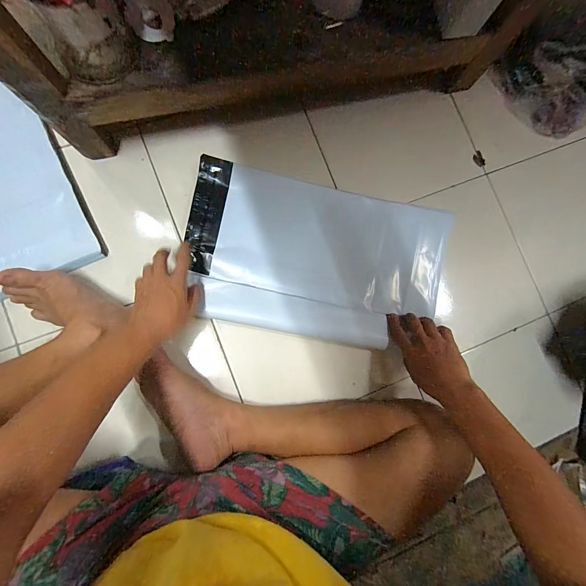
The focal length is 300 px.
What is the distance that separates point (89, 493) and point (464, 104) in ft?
3.106

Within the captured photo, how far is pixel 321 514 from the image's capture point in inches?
15.36

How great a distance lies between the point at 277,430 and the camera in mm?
465

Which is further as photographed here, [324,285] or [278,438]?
[324,285]

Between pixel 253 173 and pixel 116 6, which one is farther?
pixel 253 173

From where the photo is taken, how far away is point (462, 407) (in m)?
0.423

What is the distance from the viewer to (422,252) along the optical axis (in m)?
0.550

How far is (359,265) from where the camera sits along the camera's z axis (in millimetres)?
540

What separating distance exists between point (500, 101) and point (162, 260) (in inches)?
29.97

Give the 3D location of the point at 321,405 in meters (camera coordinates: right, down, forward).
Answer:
(0.045, 0.181, 0.481)

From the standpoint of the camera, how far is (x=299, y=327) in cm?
51.8

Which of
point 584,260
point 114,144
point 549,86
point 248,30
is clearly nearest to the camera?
point 248,30

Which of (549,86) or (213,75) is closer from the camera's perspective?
(213,75)

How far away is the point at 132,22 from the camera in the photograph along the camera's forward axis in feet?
1.313

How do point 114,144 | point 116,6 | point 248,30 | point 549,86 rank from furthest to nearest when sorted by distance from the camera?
point 549,86, point 114,144, point 248,30, point 116,6

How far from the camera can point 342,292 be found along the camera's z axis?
0.529 m

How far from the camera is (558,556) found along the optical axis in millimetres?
302

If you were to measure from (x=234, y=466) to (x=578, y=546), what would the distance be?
1.283 ft

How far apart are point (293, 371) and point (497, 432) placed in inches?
11.91

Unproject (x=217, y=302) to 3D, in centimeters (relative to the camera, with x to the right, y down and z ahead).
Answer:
(-12.8, 1.7, 50.5)

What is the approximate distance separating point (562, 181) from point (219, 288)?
0.975 meters

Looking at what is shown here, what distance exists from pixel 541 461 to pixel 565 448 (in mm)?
327

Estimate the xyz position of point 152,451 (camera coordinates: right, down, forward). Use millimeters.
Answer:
(-230, 261, 490)
